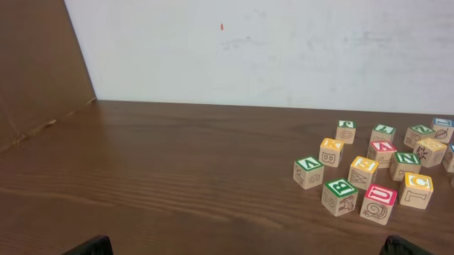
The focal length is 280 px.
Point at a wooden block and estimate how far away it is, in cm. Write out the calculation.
Location: (380, 199)
Edge pixels: (372, 220), (383, 188)
Apparent size = sqrt((383 - 372)^2 + (220 - 188)^2) = 34 px
Real size: about 4.0 cm
Distance from the camera = focal length * real size / apparent size = 280 * 4.0 / 34 = 32.9 cm
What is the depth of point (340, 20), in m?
0.511
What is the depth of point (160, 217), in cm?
34.3
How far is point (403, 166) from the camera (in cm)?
36.9
